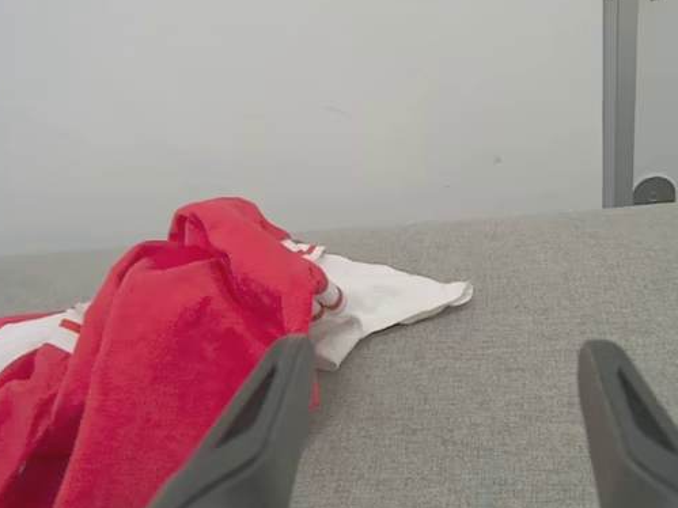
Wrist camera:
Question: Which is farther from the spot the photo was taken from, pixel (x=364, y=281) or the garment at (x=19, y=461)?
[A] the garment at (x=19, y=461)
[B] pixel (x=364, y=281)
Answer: [B]

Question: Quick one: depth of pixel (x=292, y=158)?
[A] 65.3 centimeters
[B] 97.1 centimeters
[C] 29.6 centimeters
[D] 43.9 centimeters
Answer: [A]

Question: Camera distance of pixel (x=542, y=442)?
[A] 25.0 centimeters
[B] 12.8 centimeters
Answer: [A]

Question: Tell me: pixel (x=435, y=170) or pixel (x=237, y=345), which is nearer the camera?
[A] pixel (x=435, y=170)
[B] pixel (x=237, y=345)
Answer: [B]

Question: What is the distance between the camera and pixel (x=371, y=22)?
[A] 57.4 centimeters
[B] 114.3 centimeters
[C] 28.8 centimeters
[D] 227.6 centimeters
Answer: [A]

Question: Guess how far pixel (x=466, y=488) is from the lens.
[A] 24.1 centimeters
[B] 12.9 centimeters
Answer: [A]

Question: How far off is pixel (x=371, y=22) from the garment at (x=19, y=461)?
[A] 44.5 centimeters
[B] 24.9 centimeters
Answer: [A]

